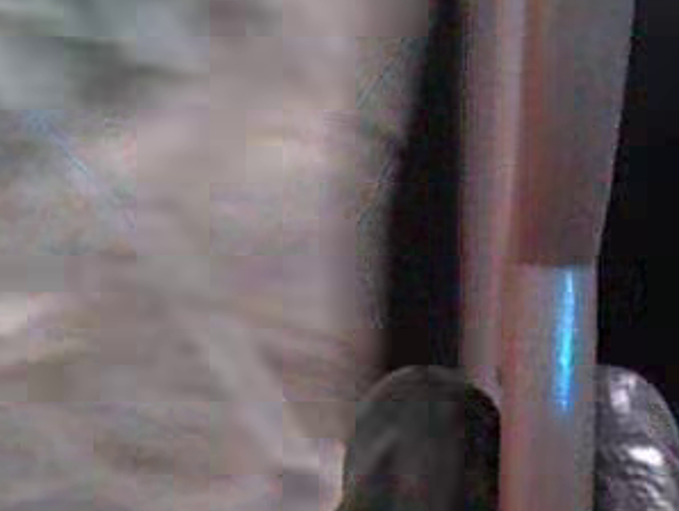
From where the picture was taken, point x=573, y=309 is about 6.5 centimeters away.
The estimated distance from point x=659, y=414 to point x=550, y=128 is 2.8 centimeters.
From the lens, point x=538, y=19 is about 6.5 centimeters away.
